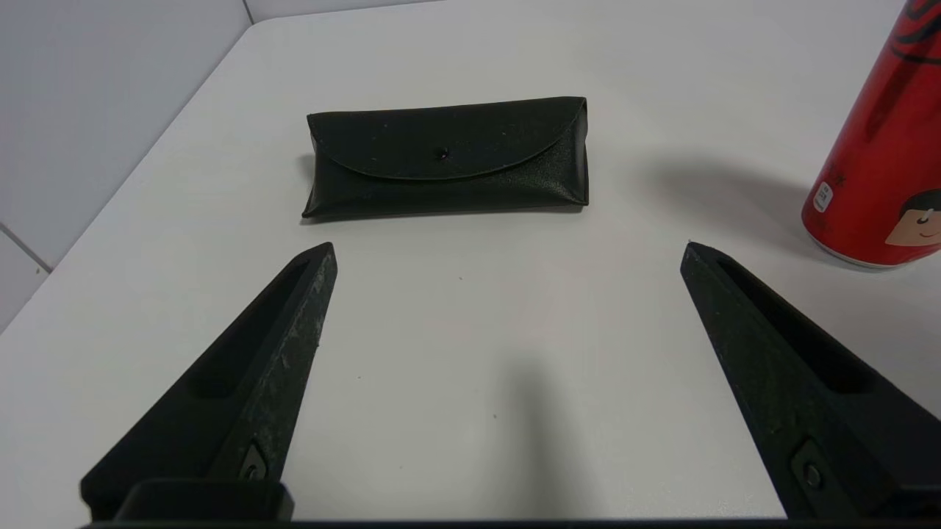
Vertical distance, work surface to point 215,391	108 millimetres
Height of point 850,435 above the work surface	102 millimetres
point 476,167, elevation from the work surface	22 millimetres
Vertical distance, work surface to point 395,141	28 millimetres
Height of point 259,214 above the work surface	0 millimetres
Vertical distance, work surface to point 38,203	27 millimetres
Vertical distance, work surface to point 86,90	56 millimetres
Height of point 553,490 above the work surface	0 millimetres
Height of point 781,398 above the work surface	91 millimetres
